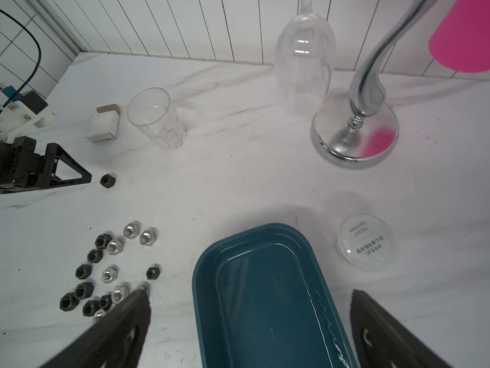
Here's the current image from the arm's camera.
Q: By how much, and which way, is the empty dark teal storage box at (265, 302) off to the side of the gripper? I need it in cm. Use signs: + is left.
A: -2.0
Q: Teleop check: in the wrist view, should I jog up or down to line up with the empty dark teal storage box, and how far? I need it in cm. Count up as positive.
A: -19.4
Q: How far the fingers are from the white round jar? I need it in cm.
A: 22.7
Q: The empty dark teal storage box — how far ahead of the fingertips along the approach axis? I need it in cm.
A: 13.7
